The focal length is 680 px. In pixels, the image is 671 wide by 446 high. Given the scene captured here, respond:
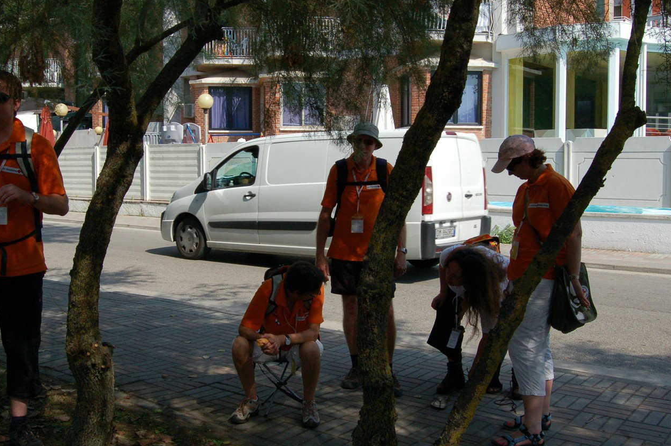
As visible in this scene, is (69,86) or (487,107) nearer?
(69,86)

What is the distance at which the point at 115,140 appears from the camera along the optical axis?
3718 millimetres

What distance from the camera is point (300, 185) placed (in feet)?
35.4

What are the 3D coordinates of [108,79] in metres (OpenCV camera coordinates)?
(-1.13, -0.72, 3.34)

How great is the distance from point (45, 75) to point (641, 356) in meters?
5.58

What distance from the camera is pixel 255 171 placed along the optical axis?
37.6 feet

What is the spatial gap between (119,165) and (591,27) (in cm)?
320

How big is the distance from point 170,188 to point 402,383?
15.2m

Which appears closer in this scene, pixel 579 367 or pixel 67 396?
pixel 67 396

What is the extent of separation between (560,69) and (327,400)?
54.2 ft

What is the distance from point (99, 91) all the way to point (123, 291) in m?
6.11

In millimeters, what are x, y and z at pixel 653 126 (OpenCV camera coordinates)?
(9758, -2970, 21265)

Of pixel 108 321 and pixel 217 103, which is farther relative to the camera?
pixel 217 103

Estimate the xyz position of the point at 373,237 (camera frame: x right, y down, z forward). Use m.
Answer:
(0.17, 0.06, 3.01)

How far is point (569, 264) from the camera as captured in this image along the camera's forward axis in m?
4.05

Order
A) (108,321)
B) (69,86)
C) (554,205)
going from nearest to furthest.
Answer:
(69,86) < (554,205) < (108,321)

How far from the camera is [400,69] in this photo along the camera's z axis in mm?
5071

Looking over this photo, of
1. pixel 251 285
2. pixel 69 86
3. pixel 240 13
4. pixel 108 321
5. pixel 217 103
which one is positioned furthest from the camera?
pixel 217 103

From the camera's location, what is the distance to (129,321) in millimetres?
7033

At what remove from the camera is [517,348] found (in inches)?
162

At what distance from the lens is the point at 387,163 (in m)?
5.30

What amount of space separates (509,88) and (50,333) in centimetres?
1956

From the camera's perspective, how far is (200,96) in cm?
2366
